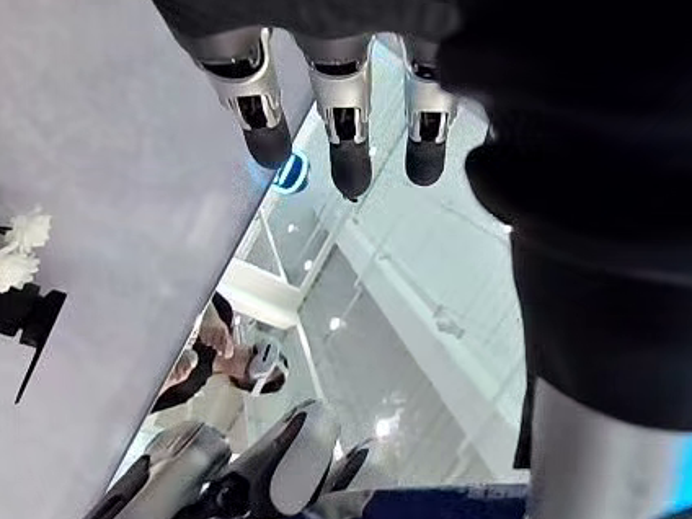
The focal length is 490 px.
From the look of it, the surface at x=75, y=456 is 59.7 centimetres from the camera.
The distance from the camera to the surface at x=133, y=283 is 54.8 centimetres.
The surface at x=606, y=448 has a depth from the camera of 6.2 centimetres.
In camera coordinates, the surface at x=234, y=250 has a depth of 56.5 centimetres.
Of the two, the surface at x=248, y=482 and the surface at x=142, y=307, the one nearest the camera is the surface at x=248, y=482.
